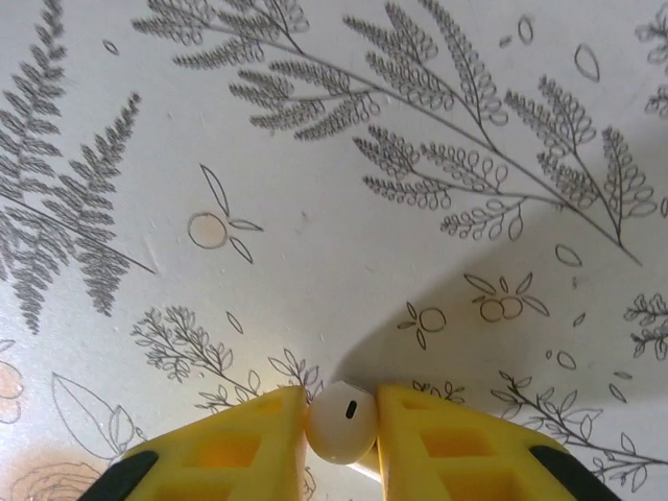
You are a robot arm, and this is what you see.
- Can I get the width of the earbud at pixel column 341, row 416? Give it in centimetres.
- 1.6 cm
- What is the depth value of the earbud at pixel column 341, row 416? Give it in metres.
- 0.085 m
